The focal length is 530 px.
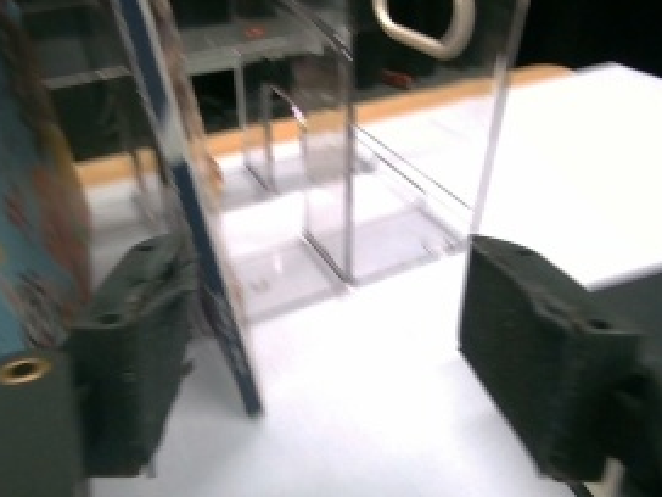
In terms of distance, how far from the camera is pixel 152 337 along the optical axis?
7.6 cm

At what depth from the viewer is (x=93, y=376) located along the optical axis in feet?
0.231

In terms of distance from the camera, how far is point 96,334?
2.71 inches

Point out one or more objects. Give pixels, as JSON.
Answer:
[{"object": "blue-spined book", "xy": [178, 181]}]

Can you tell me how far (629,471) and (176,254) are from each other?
0.074m

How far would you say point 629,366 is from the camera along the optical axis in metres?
0.075

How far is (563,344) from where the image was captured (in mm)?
76

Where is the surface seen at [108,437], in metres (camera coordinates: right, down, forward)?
(-0.032, 0.027, 0.073)

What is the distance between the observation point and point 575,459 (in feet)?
0.262

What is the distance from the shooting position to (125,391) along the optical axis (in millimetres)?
71

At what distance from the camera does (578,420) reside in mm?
77

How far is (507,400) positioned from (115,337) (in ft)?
0.208

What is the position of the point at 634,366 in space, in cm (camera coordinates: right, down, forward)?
(4.0, 1.6, 7.5)
